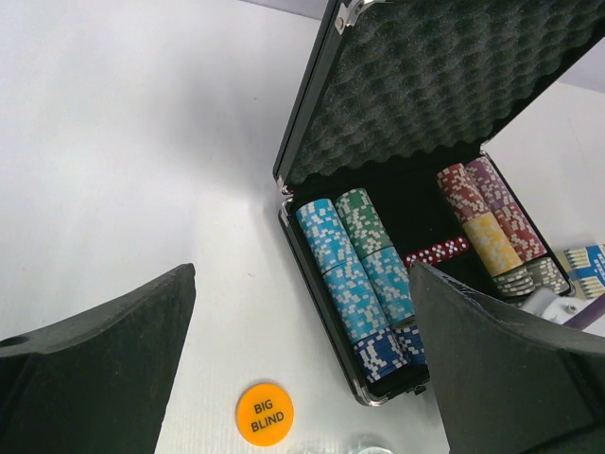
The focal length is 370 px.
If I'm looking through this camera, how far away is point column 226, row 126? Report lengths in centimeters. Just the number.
42.8
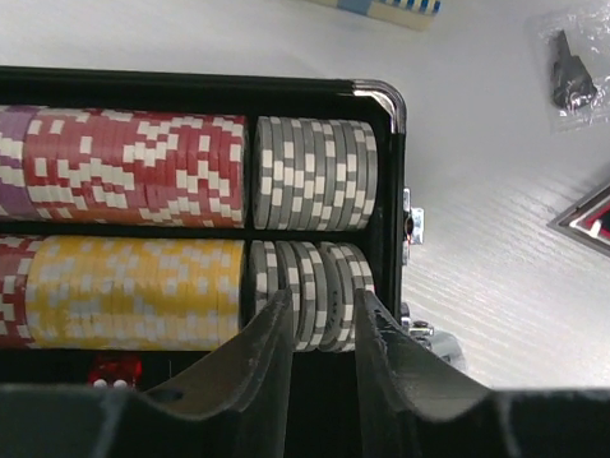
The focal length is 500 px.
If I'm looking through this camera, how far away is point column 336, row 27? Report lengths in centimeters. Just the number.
20.8
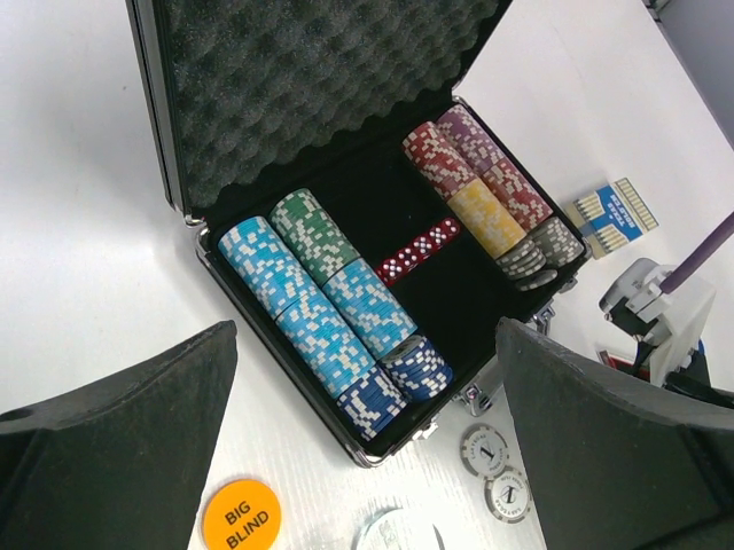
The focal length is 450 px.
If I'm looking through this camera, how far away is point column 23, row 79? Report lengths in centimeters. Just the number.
34.9
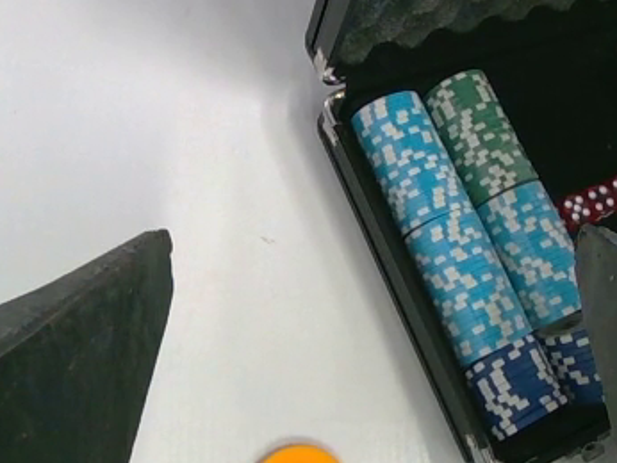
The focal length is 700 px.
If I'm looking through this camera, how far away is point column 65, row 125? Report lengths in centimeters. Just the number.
36.2
